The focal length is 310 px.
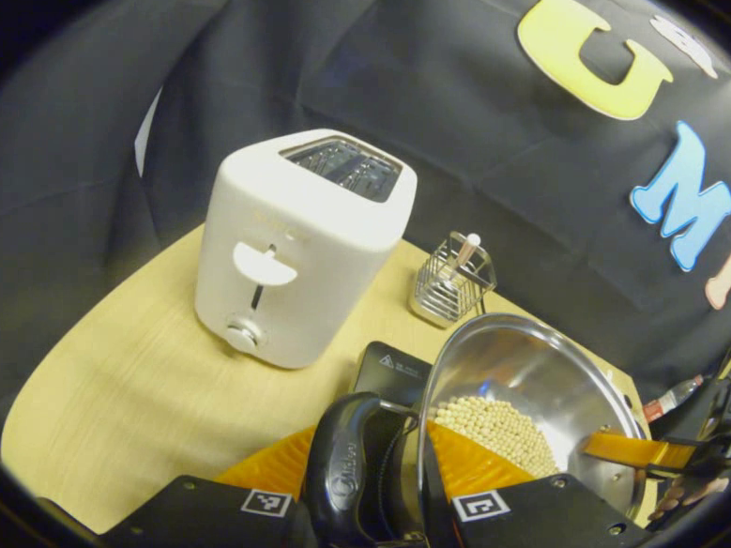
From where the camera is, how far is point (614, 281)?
0.503 meters

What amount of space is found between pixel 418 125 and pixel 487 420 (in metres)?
0.462

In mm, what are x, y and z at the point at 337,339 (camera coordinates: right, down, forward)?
(-28, 71, 283)

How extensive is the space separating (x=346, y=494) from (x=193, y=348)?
0.185m

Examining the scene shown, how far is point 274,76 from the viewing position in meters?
0.389

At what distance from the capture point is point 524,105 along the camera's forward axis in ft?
1.166

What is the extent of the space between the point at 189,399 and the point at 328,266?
15.1 cm

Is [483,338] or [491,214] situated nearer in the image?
[483,338]

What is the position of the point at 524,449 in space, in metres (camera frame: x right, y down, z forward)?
(0.143, 0.181, 0.201)

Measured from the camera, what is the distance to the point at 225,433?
6.46 inches

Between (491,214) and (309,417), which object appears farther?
(491,214)

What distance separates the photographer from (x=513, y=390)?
0.254 meters

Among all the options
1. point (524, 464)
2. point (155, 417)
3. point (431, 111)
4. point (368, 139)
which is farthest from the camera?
point (368, 139)

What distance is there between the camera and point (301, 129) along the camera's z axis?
0.452 meters

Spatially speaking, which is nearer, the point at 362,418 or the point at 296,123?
the point at 362,418

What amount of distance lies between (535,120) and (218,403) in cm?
57.4

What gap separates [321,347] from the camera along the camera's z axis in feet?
0.720

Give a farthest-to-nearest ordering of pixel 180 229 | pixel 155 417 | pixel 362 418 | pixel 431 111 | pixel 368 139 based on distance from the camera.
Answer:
pixel 180 229, pixel 368 139, pixel 431 111, pixel 155 417, pixel 362 418

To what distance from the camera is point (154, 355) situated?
18.1 cm

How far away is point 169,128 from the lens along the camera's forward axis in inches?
17.89

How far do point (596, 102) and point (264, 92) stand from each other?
1.878 ft

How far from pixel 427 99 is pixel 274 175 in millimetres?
374

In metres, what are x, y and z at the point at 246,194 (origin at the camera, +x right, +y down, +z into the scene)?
(-0.062, -0.047, 0.143)
